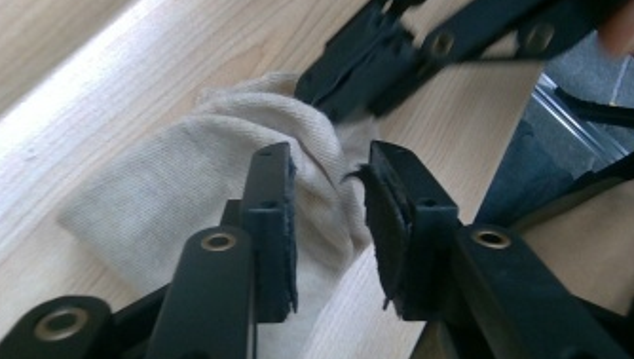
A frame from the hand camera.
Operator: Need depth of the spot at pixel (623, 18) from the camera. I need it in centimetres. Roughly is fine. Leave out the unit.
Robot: 9
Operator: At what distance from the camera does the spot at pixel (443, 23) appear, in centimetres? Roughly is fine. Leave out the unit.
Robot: 11
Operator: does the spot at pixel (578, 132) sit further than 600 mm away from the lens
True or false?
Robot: true
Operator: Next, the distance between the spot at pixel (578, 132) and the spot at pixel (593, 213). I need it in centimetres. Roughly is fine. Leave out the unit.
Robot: 111
